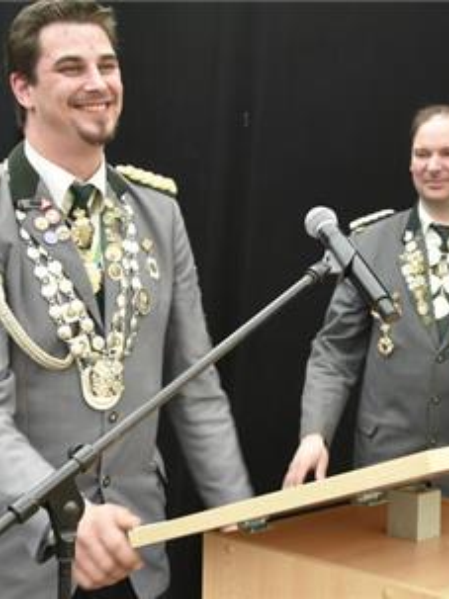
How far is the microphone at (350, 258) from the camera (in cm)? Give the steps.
Edges: (308, 210), (398, 315)
Physical size parallel to the image plane ≈ 19.1 cm
Size in the image = sqrt((398 - 308)^2 + (315 - 210)^2) = 138 px
Focal length ≈ 1130 px
Depth = focal length * physical size / size in the image = 1130 * 19.1 / 138 = 156.4 cm
